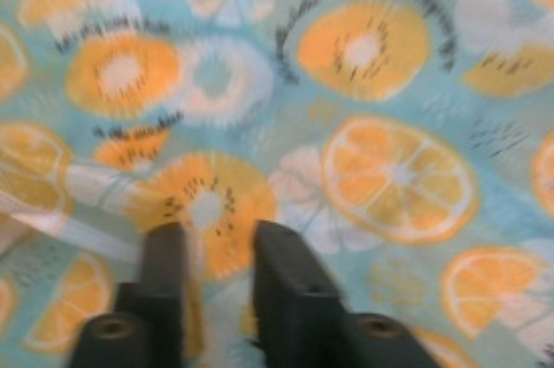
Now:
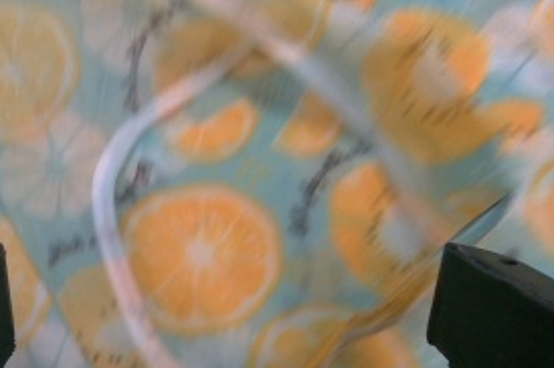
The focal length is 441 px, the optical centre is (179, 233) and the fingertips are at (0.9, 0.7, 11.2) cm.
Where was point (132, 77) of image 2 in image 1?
out of view
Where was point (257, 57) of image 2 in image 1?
[31, 234]
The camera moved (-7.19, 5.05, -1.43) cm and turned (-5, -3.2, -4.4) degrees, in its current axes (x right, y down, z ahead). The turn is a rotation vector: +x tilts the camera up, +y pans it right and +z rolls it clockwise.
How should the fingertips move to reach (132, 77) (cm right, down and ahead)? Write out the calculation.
Same point in image 1: out of view, so can't triangulate
Depth by eye ≈ 17.5 cm
Right of the camera = (x - centre x) · depth / focal length = (132 - 179) · 17.5 / 441 = -1.9 cm
Down from the camera = (y - centre y) · depth / focal length = (77 - 233) · 17.5 / 441 = -6.2 cm
Offset = (right, down, depth) - fingertips = (-1.9, -6.2, 17.5) - (0.9, 0.7, 11.2) = (-2.8, -6.9, 6.3) cm
Between the fingers? no
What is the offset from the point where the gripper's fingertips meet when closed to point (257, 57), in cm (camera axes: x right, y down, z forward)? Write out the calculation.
Same point in image 1: (31, 234)
Lens distortion: small
Corrected for the turn = (31, 234) rotated by (5, 3.2, 4.4) degrees = (59, 185)
Disparity in x = 59 - 257 = -198 px
Pixels from centre = 59 - 179 = -120 px
Depth = (focal length · move right - pixels from centre · move ahead) / disparity = (441 · (-7.19) - (-120) · (-1.43)) / (-198) = (-3170.79 - 171.6) / (-198) = -3342.39 / (-198) = 16.9 cm
Right of the camera = (x - centre x) · depth / focal length = (257 - 179) · 16.9 / 441 = 3.0 cm
Down from the camera = (y - centre y) · depth / focal length = (57 - 233) · 16.9 / 441 = -6.7 cm
Offset = (right, down, depth) - fingertips = (3.0, -6.7, 16.9) - (0.9, 0.7, 11.2) = (2.1, -7.4, 5.7) cm
Between the fingers? no
